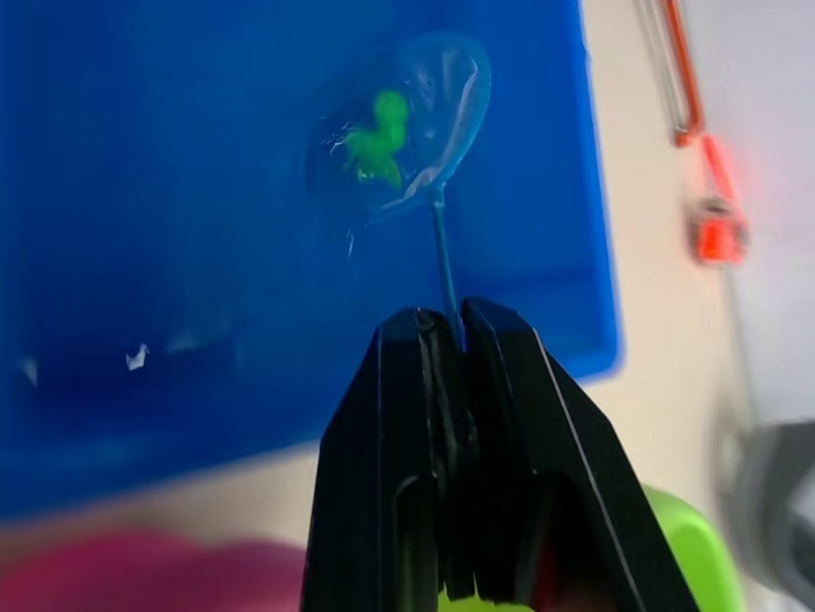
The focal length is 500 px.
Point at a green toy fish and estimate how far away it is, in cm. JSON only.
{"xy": [372, 147], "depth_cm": 17.8}
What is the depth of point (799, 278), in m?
0.53
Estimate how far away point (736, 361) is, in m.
0.58
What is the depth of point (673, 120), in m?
0.51
